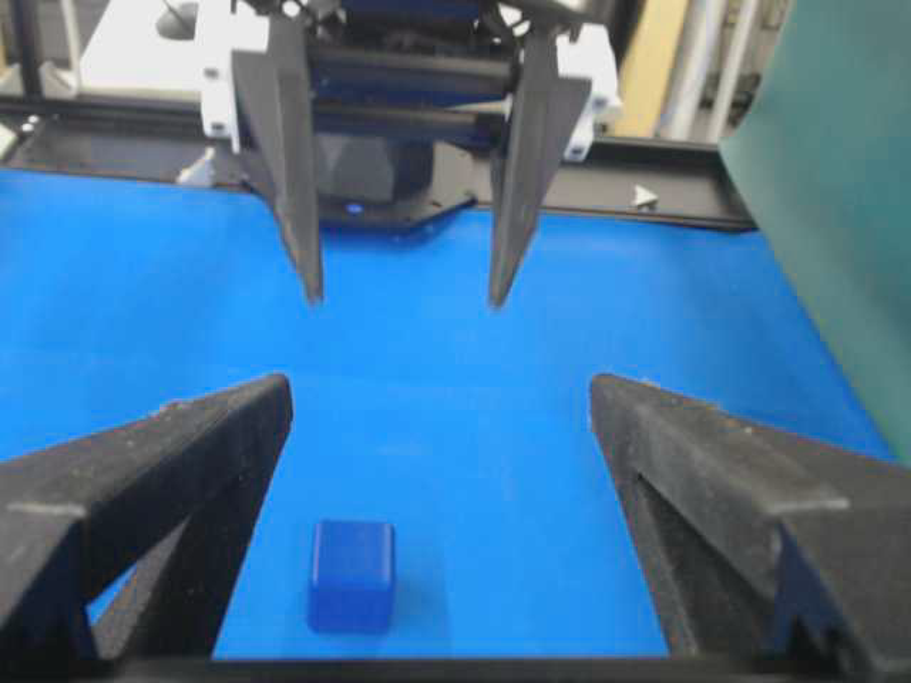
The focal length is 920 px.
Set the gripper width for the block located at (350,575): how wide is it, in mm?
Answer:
approx. 38mm
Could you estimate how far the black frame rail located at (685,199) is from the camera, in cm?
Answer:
approx. 88.1cm
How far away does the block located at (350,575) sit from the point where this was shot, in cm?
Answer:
approx. 42.0cm
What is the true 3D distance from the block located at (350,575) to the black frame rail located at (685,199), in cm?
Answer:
approx. 58.9cm
